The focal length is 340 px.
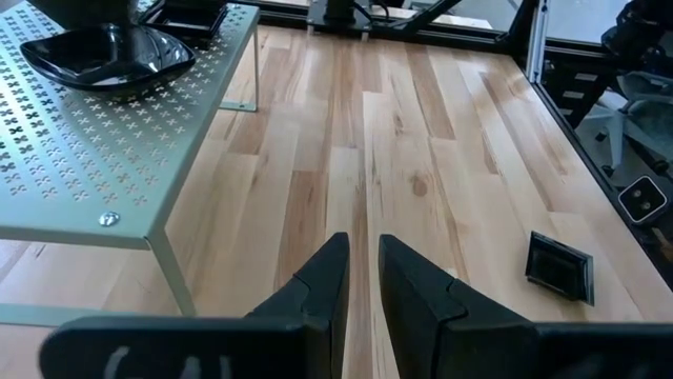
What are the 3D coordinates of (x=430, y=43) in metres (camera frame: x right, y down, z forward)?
(0.188, -0.304, 0.693)

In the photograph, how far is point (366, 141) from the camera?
46.1 cm

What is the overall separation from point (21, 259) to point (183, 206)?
0.450 feet

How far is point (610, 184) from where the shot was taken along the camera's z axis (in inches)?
17.48

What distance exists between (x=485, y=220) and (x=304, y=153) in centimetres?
23.0

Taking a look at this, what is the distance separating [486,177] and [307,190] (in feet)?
0.762

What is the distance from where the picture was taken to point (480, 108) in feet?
1.808

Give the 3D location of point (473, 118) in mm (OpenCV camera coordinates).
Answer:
(210, -115, 529)

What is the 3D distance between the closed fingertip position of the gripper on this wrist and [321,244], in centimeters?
23.6

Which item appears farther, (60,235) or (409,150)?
(409,150)

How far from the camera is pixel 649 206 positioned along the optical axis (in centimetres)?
38.7

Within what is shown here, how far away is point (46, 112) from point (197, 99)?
0.096m

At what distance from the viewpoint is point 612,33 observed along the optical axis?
0.708 meters

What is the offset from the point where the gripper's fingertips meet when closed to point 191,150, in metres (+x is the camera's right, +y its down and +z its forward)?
(-0.106, -0.047, 0.113)

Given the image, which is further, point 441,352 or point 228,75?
point 228,75

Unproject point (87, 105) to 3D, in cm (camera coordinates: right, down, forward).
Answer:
(-17.5, -6.1, 23.6)

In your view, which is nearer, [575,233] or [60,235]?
[60,235]

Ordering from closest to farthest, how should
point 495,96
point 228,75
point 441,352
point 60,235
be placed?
point 441,352 < point 60,235 < point 228,75 < point 495,96

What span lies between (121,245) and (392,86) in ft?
1.594

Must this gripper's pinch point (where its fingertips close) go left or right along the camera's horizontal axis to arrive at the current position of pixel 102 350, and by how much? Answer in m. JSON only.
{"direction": "left", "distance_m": 0.035}

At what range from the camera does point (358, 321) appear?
293 millimetres

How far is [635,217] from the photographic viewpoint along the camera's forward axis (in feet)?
1.308

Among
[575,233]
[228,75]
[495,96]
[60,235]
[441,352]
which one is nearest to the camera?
[441,352]

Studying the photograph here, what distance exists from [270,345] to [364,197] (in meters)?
0.359

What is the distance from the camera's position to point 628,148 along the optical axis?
1.951 m

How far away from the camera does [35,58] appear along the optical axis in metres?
0.221

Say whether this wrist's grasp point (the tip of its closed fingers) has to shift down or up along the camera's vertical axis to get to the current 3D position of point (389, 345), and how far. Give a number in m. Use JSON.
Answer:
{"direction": "down", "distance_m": 0.108}
